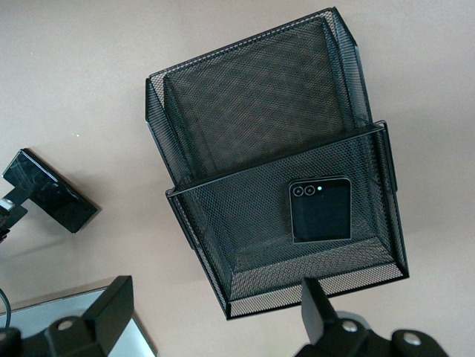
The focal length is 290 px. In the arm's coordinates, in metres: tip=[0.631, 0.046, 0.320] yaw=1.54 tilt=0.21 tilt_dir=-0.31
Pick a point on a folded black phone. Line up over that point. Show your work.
Folded black phone: pixel (321, 210)
Spot straight below the gripper: (242, 154)
Gap right in the picture ≈ 0.100 m
Gap up in the picture ≈ -0.035 m
Picture right, in the arm's axes = (cos(yaw), sin(yaw)) = (cos(1.54), sin(1.54)) = (0.031, 1.000)
Picture up, in the arm's axes = (-sin(yaw), cos(yaw)) = (-1.000, 0.031)
Move = gap right · picture right + gap up · picture up = 0.100 · (0.031, 1.000) + (-0.035) · (-1.000, 0.031) = (0.038, 0.099) m
Goal = tip + move = (0.631, 0.046) + (0.038, 0.099) = (0.669, 0.145) m
Distance to move = √(0.038² + 0.099²) = 0.106 m
Lined up to begin with (within 0.02 m)? 0.106 ≥ 0.02, so no
